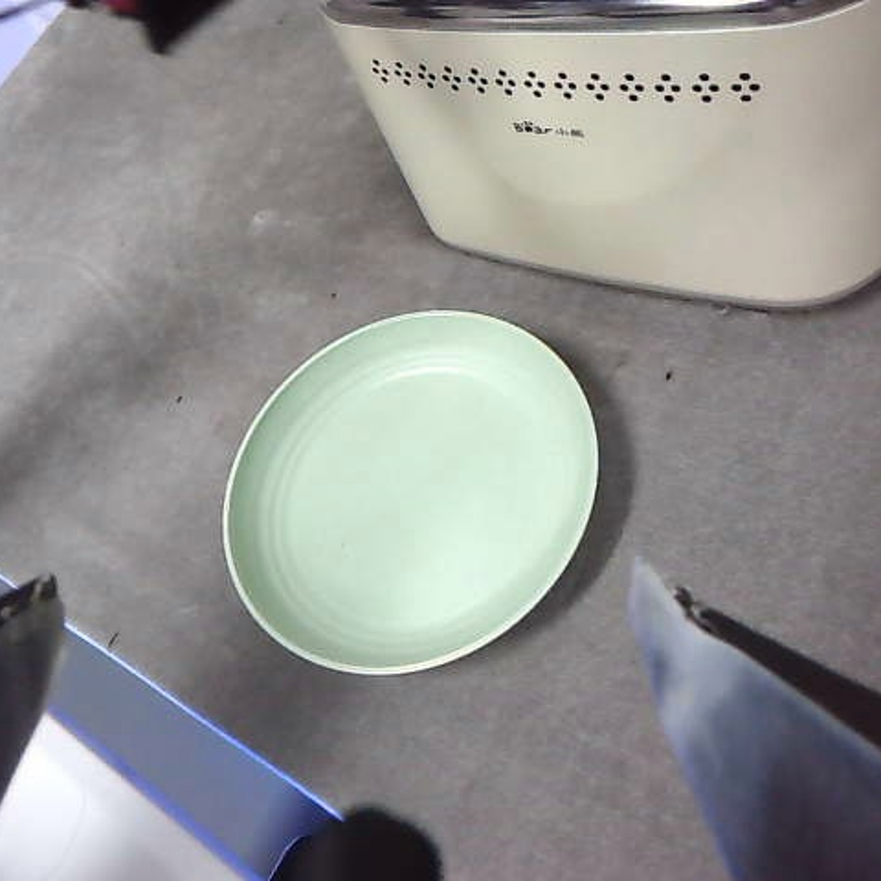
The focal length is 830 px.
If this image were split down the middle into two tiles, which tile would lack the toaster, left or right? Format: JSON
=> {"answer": "left"}
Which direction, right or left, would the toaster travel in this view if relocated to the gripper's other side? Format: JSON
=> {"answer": "left"}
